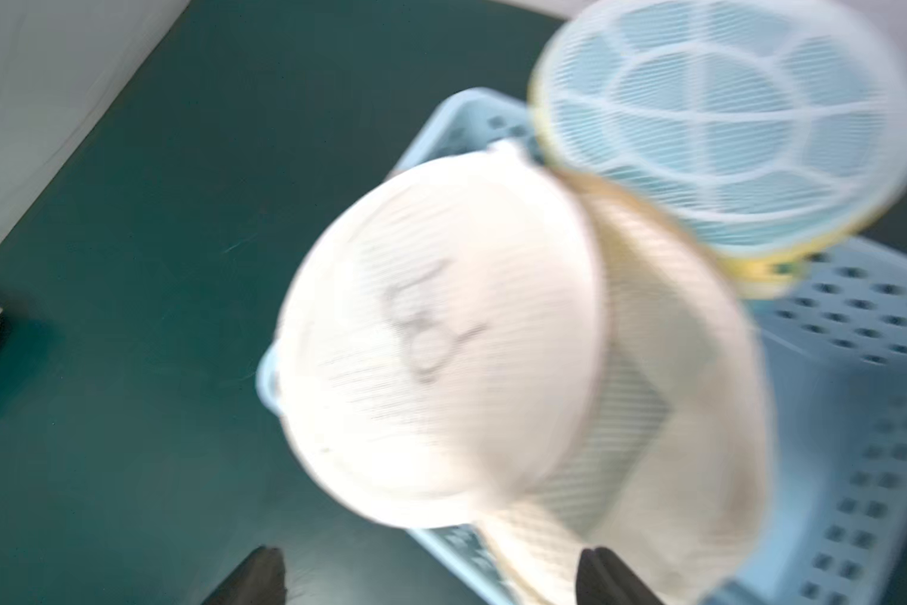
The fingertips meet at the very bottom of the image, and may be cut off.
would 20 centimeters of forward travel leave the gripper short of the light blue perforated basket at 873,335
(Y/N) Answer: N
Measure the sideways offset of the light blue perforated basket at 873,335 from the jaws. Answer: Best guess: 24.5 centimeters to the right.
